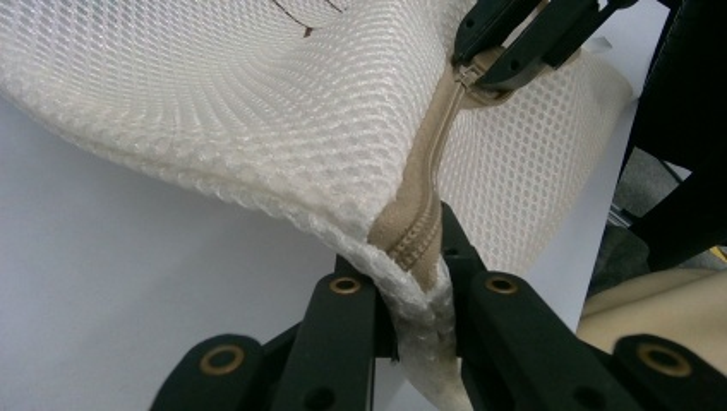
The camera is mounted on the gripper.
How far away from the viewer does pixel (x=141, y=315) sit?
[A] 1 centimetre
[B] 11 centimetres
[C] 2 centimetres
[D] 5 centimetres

B

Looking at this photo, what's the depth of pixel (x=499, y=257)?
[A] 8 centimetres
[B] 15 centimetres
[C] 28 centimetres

B

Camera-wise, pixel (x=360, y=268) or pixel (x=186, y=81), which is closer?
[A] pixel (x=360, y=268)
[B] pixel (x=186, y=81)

A

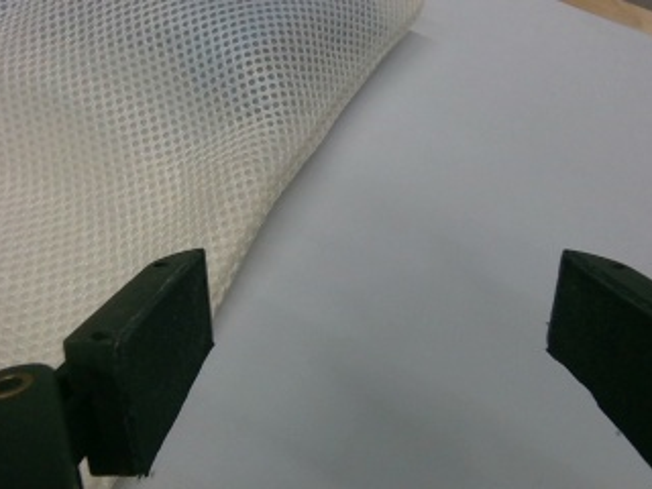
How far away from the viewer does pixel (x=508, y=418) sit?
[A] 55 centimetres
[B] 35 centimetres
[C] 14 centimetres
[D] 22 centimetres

C

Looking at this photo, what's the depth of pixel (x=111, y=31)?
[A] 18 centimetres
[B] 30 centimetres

A

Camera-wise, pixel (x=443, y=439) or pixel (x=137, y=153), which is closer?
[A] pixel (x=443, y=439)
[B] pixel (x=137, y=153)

A

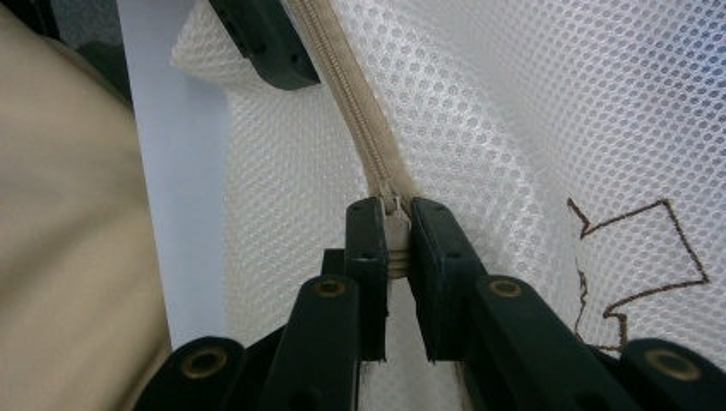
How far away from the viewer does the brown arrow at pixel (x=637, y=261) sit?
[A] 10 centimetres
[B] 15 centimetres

B

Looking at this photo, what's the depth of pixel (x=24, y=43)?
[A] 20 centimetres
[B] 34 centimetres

A

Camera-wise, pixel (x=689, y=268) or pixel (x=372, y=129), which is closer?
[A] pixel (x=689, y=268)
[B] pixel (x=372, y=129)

B

